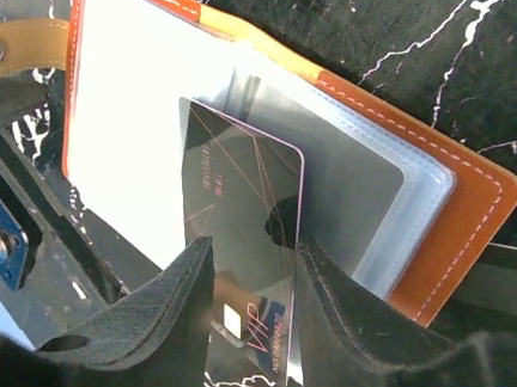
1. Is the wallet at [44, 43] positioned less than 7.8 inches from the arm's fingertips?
yes
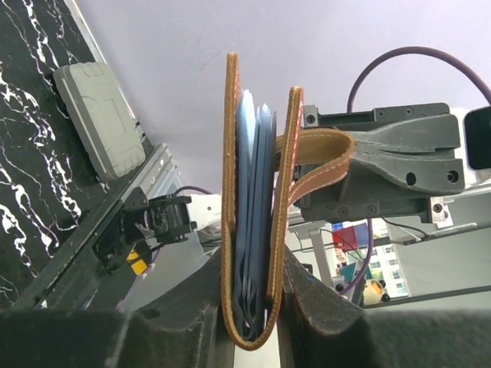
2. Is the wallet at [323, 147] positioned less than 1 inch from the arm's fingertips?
no
